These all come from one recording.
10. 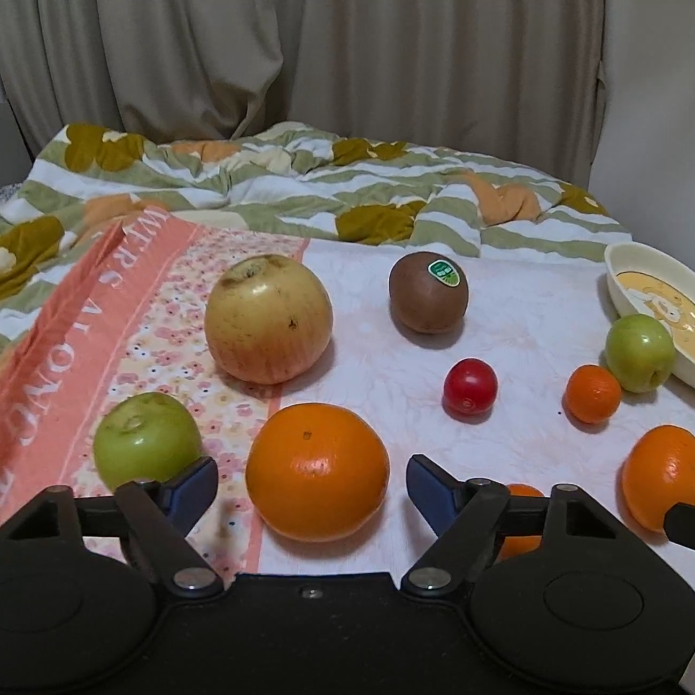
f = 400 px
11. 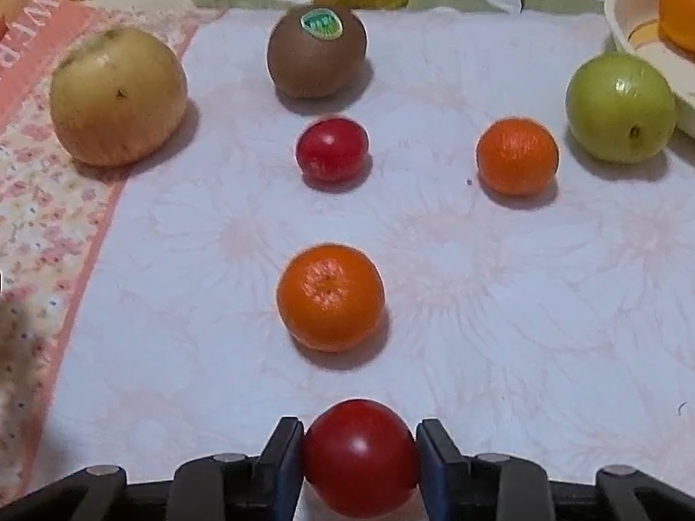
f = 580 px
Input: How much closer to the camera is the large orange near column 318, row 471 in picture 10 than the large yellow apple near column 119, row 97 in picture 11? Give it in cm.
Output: 9.9cm
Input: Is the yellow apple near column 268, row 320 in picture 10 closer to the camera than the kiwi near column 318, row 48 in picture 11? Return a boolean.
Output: true
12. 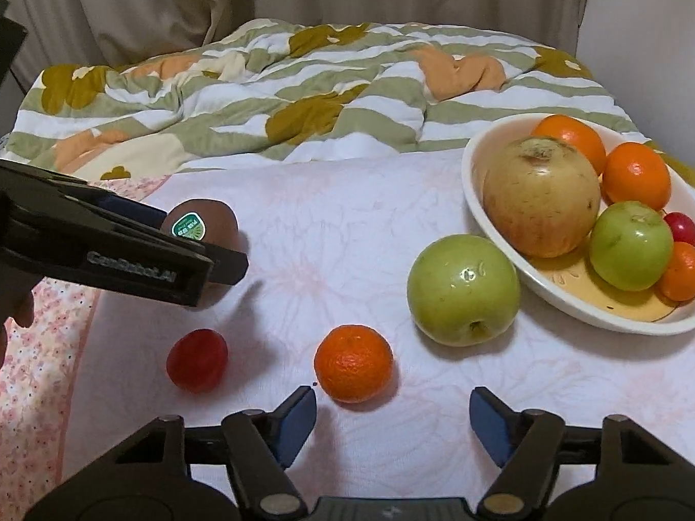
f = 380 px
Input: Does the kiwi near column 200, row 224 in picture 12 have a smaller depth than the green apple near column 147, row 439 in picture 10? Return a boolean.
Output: false
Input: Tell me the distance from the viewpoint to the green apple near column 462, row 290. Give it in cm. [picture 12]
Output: ~16.4cm
